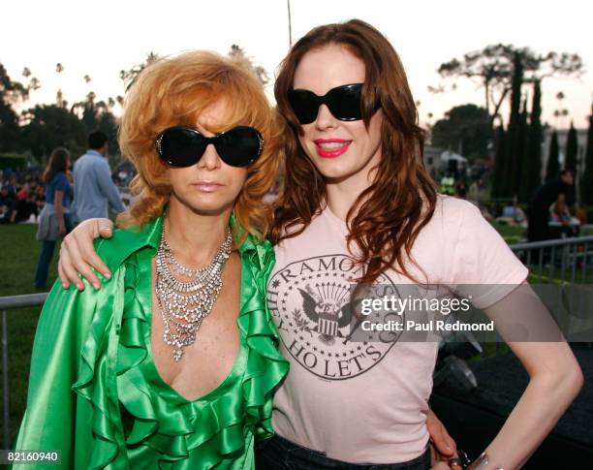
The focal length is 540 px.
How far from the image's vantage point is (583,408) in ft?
8.46

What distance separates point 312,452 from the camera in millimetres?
1742

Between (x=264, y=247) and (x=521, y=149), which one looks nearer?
(x=264, y=247)

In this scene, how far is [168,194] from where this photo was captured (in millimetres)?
1919

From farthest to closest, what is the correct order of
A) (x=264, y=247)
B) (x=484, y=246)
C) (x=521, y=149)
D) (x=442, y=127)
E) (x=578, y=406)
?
(x=442, y=127), (x=521, y=149), (x=578, y=406), (x=264, y=247), (x=484, y=246)

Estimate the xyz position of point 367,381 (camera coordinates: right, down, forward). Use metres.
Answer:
(0.22, 0.45, 1.67)

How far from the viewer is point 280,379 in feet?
5.75

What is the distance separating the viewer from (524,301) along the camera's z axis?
166cm

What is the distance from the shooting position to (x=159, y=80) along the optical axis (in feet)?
5.67

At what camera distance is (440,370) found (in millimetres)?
2865

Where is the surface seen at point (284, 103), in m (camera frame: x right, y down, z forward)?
(-0.04, -0.48, 2.00)

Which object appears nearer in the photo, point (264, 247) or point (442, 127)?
point (264, 247)

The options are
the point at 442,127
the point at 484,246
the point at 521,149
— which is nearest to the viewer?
the point at 484,246

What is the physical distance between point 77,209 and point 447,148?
2944 inches

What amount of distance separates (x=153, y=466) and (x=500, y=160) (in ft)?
114

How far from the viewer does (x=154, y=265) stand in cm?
184

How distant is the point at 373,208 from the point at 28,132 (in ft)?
249

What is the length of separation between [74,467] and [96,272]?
58 centimetres

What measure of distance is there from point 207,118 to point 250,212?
1.39 feet

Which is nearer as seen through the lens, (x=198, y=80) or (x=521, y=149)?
(x=198, y=80)

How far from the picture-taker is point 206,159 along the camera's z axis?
5.66 feet

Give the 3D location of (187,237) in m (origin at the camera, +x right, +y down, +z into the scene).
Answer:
(-0.38, 0.01, 1.91)

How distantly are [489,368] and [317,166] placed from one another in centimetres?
191
